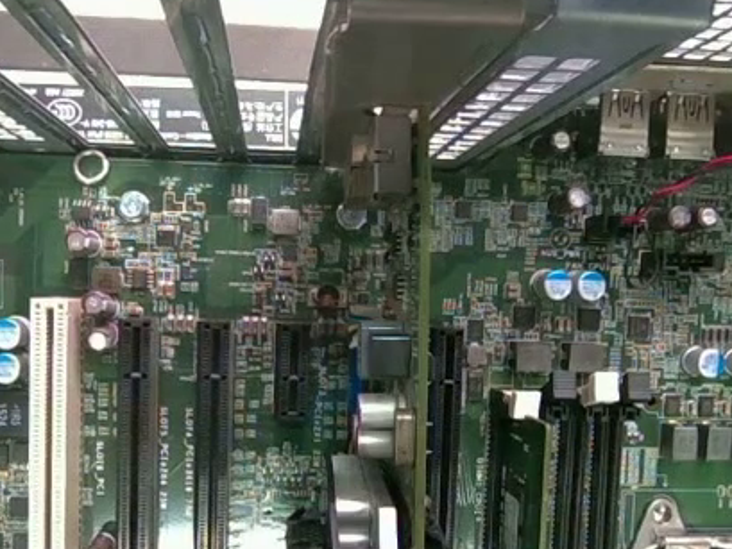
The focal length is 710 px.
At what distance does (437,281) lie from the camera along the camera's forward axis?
197 mm

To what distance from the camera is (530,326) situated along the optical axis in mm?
200

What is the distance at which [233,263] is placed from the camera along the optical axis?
0.19 m

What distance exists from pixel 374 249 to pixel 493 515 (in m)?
0.08

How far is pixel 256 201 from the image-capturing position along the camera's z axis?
0.19 meters

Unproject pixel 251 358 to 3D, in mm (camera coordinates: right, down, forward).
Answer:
(-31, 23, 189)

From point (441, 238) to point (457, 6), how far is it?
0.363 feet

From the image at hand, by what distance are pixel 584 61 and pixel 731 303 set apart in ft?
0.43

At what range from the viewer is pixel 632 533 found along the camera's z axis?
0.20 m

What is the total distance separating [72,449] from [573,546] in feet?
0.46

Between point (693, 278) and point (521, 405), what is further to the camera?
point (693, 278)

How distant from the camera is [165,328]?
0.19 meters

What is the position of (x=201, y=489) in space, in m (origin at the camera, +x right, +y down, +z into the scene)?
(-0.045, 0.058, 0.186)

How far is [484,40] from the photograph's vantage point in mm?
97

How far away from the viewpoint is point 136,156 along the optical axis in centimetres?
18.7

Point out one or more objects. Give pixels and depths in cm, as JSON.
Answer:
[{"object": "gpu", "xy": [416, 31], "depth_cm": 9.3}, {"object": "motherboard", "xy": [235, 245], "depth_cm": 19.0}]

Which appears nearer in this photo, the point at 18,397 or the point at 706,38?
the point at 706,38

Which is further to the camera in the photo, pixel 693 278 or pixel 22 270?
pixel 693 278
